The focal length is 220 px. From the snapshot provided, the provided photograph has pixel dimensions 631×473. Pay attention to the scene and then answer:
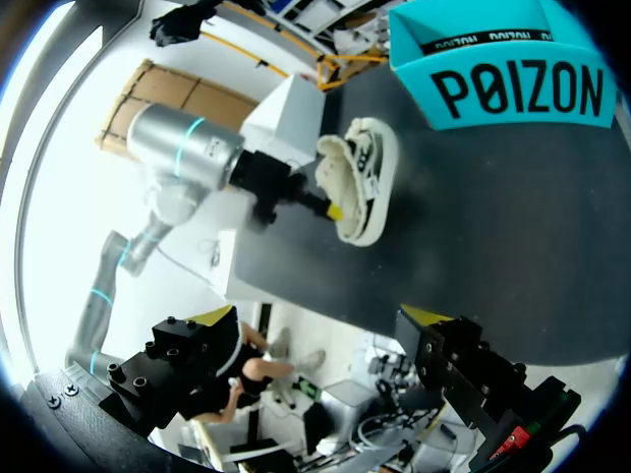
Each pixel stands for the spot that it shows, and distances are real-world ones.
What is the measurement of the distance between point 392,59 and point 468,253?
0.990ft

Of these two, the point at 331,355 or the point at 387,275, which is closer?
the point at 387,275

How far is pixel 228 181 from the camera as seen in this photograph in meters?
0.29

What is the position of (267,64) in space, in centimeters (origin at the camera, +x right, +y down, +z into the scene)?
(-36.0, -126.5, 118.8)

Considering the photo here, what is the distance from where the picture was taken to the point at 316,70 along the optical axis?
71.48 inches

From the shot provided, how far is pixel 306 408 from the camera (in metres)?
1.27

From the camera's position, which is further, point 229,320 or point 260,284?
point 260,284

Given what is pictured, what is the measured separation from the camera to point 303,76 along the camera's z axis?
1.92m

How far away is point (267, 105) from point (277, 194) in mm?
602

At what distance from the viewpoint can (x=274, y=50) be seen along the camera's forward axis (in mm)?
1541

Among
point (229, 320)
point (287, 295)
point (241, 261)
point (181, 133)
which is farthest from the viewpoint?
point (241, 261)

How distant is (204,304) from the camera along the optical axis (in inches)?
58.77

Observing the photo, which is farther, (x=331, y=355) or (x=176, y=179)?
(x=331, y=355)

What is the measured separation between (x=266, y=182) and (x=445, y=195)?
271 millimetres

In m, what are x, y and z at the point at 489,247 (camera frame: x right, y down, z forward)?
(0.234, 0.016, 0.222)

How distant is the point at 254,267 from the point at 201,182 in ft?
1.50

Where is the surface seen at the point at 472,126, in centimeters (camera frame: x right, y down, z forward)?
(26.6, -18.5, 25.7)

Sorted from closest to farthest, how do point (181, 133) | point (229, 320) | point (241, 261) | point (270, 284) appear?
point (229, 320) → point (181, 133) → point (270, 284) → point (241, 261)

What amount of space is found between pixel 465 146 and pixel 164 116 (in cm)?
46.7

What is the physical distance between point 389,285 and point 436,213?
13.8 centimetres

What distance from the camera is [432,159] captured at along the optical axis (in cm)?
31.4

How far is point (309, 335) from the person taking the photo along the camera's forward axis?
1.45m

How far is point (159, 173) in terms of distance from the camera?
26.2 cm
